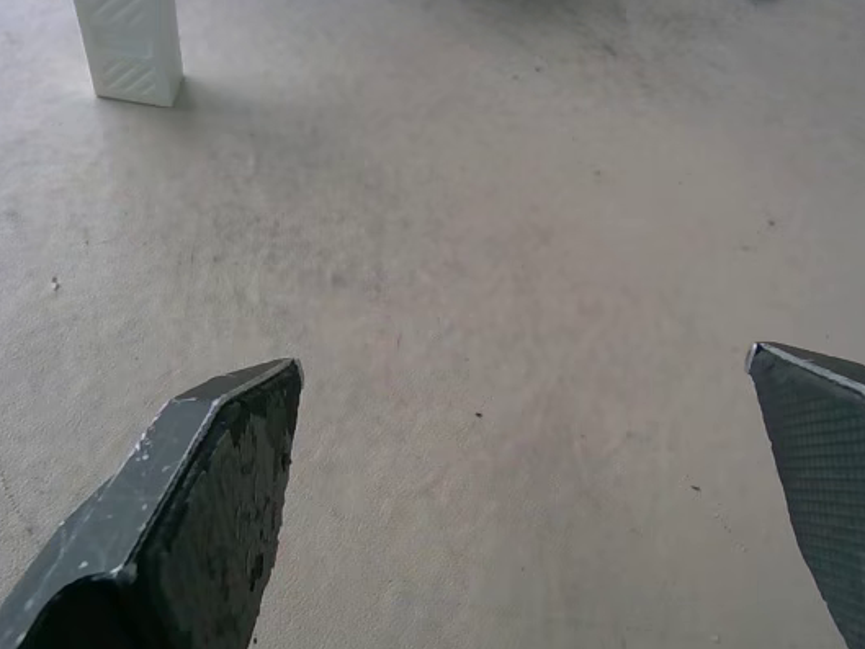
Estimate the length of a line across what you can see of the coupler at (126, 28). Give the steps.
Physical span ≈ 2.3 cm
Opposite edges: (80, 33), (178, 23)
Span in pixels = √((178 − 80)² + (33 − 23)²) = 99 px
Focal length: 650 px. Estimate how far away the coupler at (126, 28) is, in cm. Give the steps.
Depth = focal length × physical span / span in pixels = 650 × 2.3 / 99 = 15.1 cm
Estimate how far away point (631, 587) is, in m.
0.129
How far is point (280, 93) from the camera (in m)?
0.188
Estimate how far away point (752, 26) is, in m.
0.294
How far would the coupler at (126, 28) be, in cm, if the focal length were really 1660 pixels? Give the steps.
Depth = focal length × physical span / span in pixels = 1660 × 2.3 / 99 = 38.6 cm
